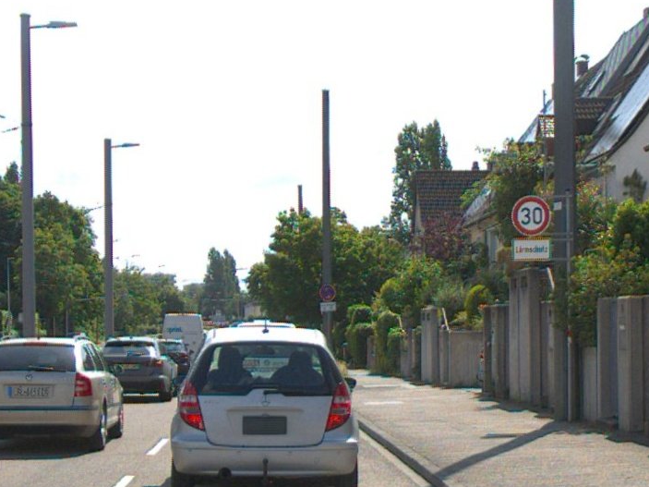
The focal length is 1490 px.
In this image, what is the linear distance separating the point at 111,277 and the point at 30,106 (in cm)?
2351

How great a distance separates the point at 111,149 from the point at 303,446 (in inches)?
1876

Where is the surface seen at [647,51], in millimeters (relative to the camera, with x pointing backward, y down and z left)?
(-48805, -5886, -10449)

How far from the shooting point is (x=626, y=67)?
170ft

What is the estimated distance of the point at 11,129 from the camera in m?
36.0

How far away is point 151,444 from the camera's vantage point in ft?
67.9

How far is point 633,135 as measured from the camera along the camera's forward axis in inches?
1594

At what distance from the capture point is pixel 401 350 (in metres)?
52.1

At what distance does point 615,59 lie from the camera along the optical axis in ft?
183

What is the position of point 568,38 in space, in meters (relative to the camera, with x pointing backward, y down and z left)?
(-23.60, -3.05, -3.81)

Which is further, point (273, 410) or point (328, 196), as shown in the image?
point (328, 196)

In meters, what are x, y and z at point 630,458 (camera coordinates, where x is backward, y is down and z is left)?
(-16.42, 2.26, -3.38)

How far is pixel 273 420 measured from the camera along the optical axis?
516 inches

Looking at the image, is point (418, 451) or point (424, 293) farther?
point (424, 293)

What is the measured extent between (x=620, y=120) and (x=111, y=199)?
941 inches

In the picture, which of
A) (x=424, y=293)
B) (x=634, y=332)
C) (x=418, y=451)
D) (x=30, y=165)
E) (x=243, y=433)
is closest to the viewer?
(x=243, y=433)

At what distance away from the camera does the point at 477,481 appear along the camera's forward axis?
14625mm

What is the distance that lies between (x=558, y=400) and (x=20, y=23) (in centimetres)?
1848

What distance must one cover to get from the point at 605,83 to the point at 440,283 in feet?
28.4

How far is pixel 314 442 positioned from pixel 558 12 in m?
12.5

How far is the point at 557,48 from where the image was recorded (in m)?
23.9

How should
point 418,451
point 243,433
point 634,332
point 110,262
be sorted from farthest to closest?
point 110,262
point 634,332
point 418,451
point 243,433
